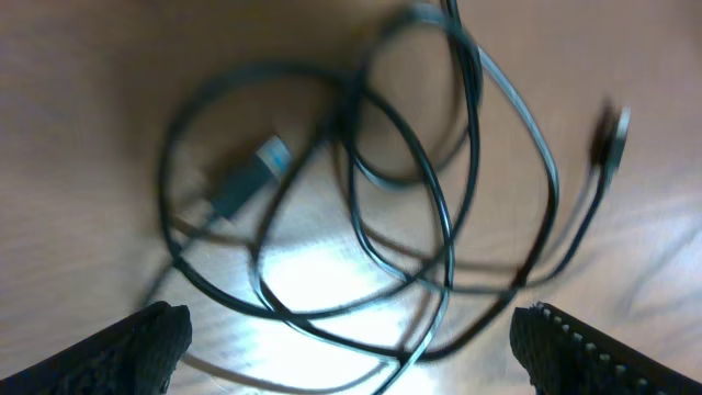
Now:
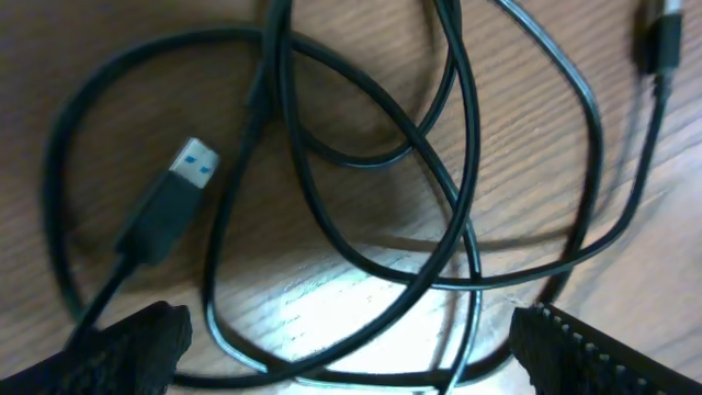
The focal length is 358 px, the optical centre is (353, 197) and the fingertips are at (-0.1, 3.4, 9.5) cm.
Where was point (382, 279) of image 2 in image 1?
[381, 269]
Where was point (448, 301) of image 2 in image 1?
[422, 296]
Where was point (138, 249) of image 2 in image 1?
[221, 207]
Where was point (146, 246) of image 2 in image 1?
[227, 205]
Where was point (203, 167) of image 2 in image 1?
[278, 158]
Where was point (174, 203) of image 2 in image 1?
[254, 179]
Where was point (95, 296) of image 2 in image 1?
[183, 239]
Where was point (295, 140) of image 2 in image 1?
[347, 157]
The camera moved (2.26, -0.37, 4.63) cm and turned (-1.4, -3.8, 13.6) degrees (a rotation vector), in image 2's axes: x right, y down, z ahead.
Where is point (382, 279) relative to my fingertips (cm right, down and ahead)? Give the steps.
Match in image 1: (381, 269)
Lens distortion: small
With the camera's turn undone = (381, 269) rotated by (1.4, 3.8, -13.6) degrees = (420, 249)
Shift in x = 420 - 382 = 38 px
Pixels from centre = 420 - 353 = 67 px
Depth = (focal length * move right - pixels from centre * move ahead) / shift = (358 * 2.26 - 67 * 4.63) / 38 = (809.08 - 310.21) / 38 = 498.87 / 38 = 13.1 cm
Right of the camera = (x - centre x) * depth / focal length = (382 - 353) * 13.1 / 358 = 1.1 cm
Down from the camera = (y - centre y) * depth / focal length = (279 - 197) * 13.1 / 358 = 3.0 cm
From the fingertips = (right, down, depth) - fingertips = (1.1, 3.0, 13.1) - (-0.1, 3.4, 9.5) = (1.2, -0.4, 3.6) cm
Between the fingers? no
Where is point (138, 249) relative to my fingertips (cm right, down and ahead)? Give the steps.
Match in image 1: (221, 207)
Lens distortion: small
With the camera's turn undone = (221, 207) rotated by (1.4, 3.8, -13.6) degrees = (252, 225)
Shift in x = 252 - 138 = 114 px
Pixels from centre = 252 - 353 = -101 px
Depth = (focal length * move right - pixels from centre * move ahead) / shift = (358 * 2.26 - (-101) * 4.63) / 114 = (809.08 - (-467.63)) / 114 = 1276.71 / 114 = 11.2 cm
Right of the camera = (x - centre x) * depth / focal length = (138 - 353) * 11.2 / 358 = -6.7 cm
Down from the camera = (y - centre y) * depth / focal length = (249 - 197) * 11.2 / 358 = 1.6 cm
From the fingertips = (right, down, depth) - fingertips = (-6.7, 1.6, 11.2) - (-0.1, 3.4, 9.5) = (-6.6, -1.8, 1.7) cm
Between the fingers? no
